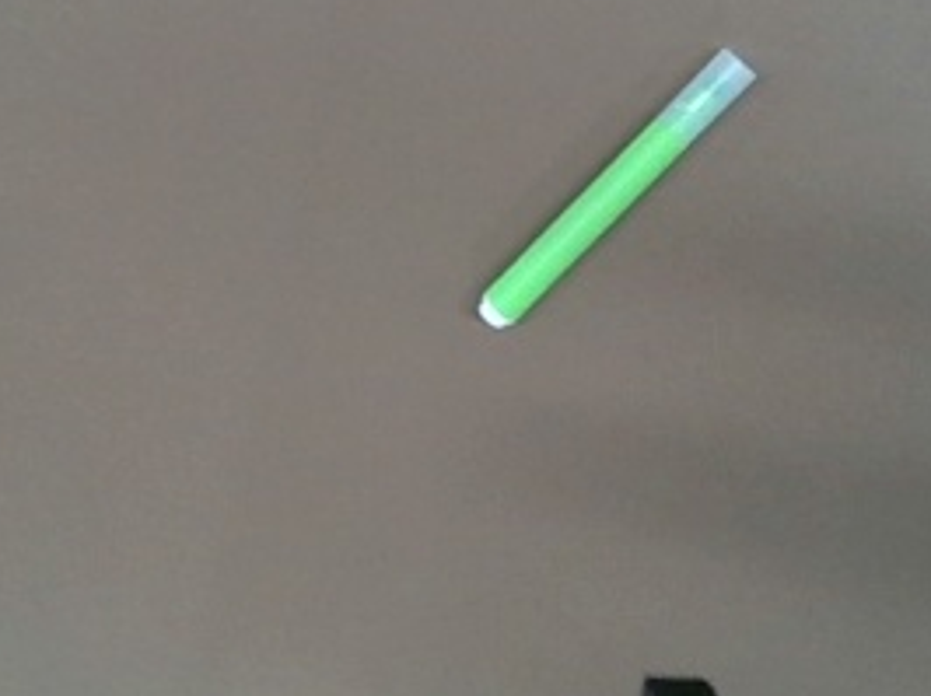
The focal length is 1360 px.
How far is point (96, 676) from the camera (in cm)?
58.3
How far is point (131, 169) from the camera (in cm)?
51.9
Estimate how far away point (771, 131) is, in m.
0.489
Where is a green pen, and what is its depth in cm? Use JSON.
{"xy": [722, 85], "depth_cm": 47.6}
